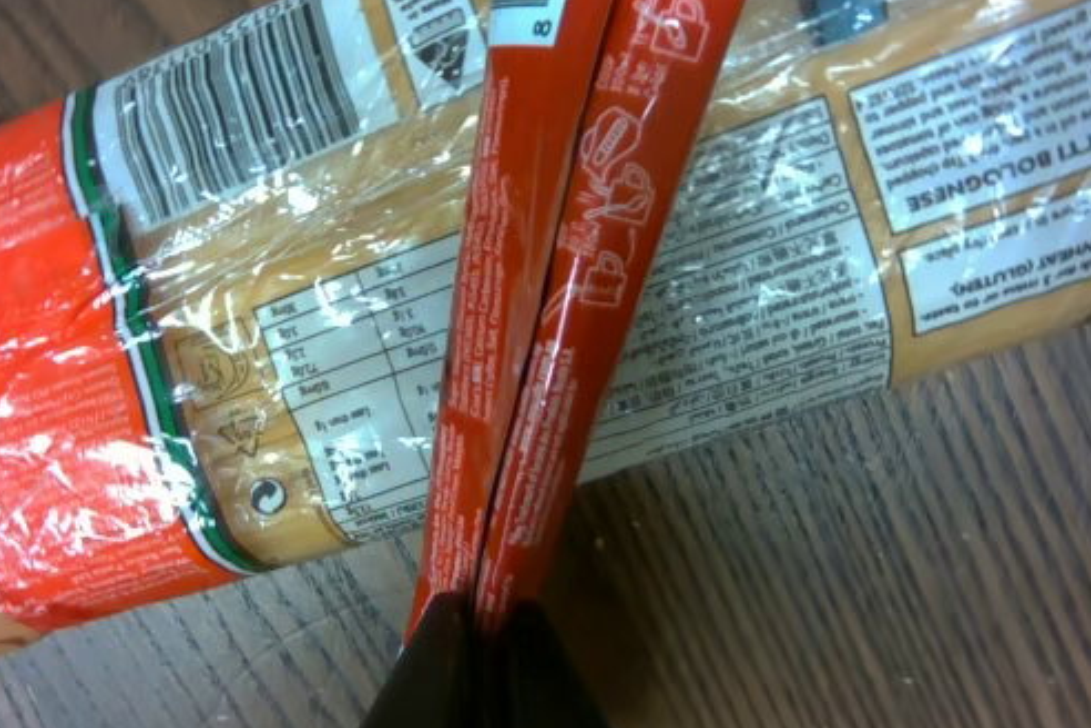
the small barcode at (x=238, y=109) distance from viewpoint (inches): 4.0
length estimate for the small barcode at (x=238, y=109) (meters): 0.034
